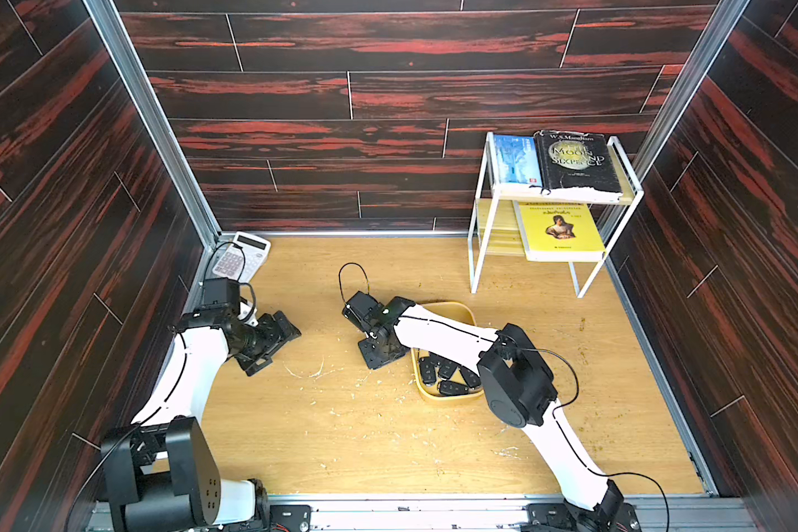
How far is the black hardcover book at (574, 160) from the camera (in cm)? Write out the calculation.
Edge pixels: (537, 161), (612, 160)
Real span ≈ 16.0 cm
Span in pixels = √((612 − 537)² + (161 − 160)²) = 75 px
Focal length ≈ 410 px
Depth = focal length × real span / span in pixels = 410 × 16.0 / 75 = 87.5 cm
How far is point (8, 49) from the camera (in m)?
0.602
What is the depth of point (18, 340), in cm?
61.4
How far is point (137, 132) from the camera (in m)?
0.920
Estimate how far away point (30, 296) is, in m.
0.635
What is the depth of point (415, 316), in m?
0.699
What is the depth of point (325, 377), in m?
0.951
